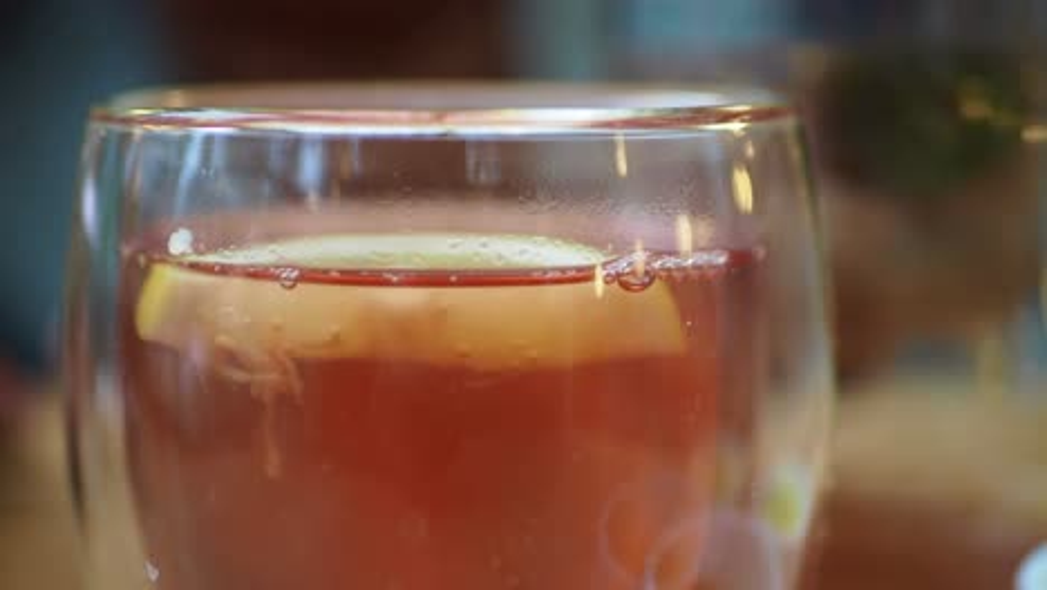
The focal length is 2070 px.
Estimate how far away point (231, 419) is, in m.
0.22
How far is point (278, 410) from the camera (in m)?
0.21
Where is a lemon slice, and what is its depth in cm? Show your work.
Location: (408, 307)
Endpoints: (139, 298), (676, 311)
Size in the image = sqrt((676 - 139)**2 + (311 - 298)**2) = 537 px
Actual size ~ 5.5 cm
Depth = focal length * actual size / size in the image = 2070 * 5.5 / 537 = 21.2 cm
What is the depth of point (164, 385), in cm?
22.3
